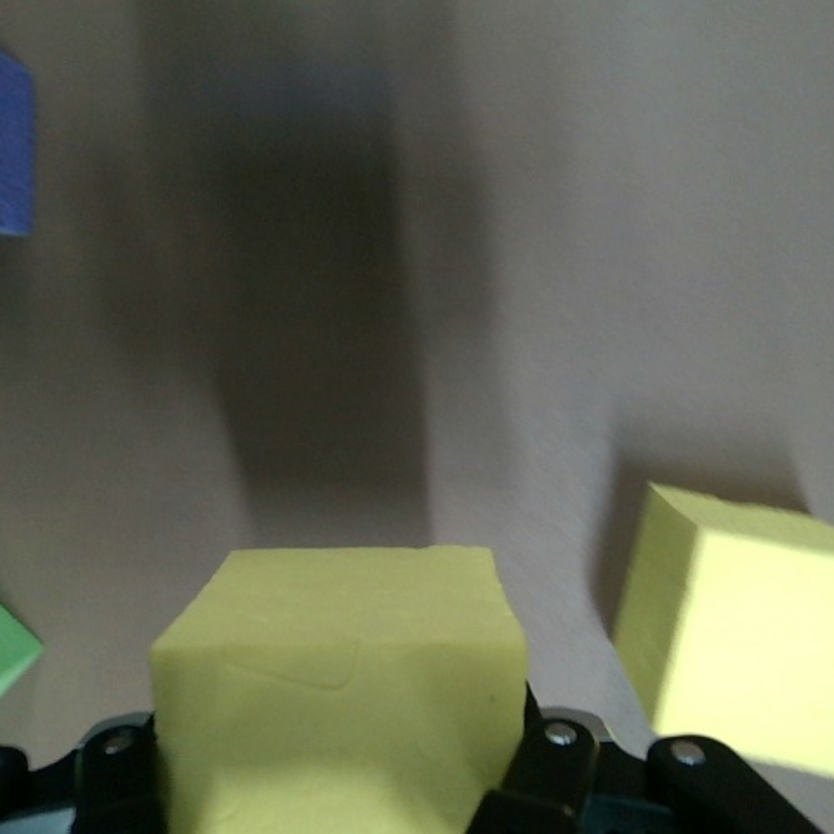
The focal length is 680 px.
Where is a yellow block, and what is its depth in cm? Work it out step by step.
Location: (341, 687)
Endpoints: (153, 690), (523, 690)
Span in pixels = 523 − 153 = 370 px
Real span ≈ 5.9 cm
Depth = focal length × real span / span in pixels = 680 × 5.9 / 370 = 10.8 cm
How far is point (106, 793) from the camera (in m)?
0.10
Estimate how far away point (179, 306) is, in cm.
24.8
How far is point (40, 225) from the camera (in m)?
0.25
